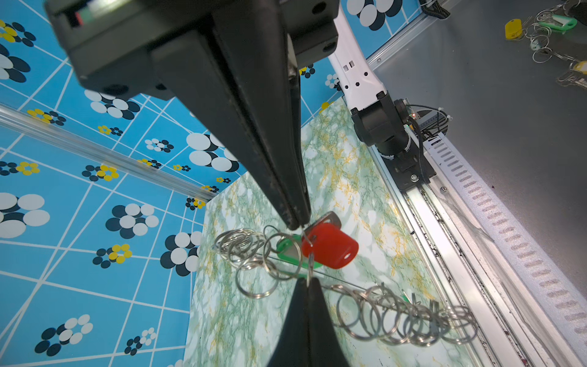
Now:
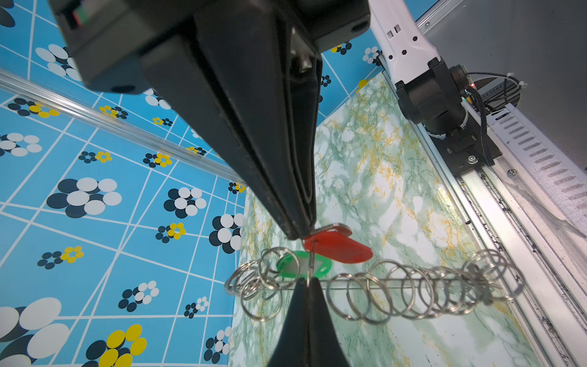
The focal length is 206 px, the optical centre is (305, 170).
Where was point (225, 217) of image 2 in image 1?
[180, 235]
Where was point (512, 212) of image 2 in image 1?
[444, 222]
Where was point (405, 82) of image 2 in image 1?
[359, 109]
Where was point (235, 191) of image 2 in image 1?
[193, 207]
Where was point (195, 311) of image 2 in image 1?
[139, 346]
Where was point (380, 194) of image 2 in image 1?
[340, 208]
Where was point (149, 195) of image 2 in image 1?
[87, 213]
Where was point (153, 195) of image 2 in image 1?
[92, 213]
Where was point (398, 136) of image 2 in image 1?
[356, 155]
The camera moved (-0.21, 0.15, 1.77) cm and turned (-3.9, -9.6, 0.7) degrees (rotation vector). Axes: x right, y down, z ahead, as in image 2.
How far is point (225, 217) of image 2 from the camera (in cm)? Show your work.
In image 1: (180, 235)
Lens distortion: small
Corrected for the turn = (180, 235) rotated by (3.9, 9.6, -0.7) degrees = (226, 217)
Parallax in x = 226 - 225 = 1 px, too small to triangulate
Estimated depth: about 84.9 cm
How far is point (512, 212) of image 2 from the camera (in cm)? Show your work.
In image 1: (444, 222)
Lens distortion: small
Corrected for the turn = (444, 222) rotated by (3.9, 9.6, -0.7) degrees = (499, 211)
Parallax in x = 499 - 512 = -13 px
Pixels from centre = 499 - 305 = 194 px
Depth = (focal length * move right - pixels from centre * move ahead) / parallax = (206 * (-0.21) - 194 * 1.77) / (-13) = (-43.26 - 343.38) / (-13) = -386.64 / (-13) = 29.7 cm
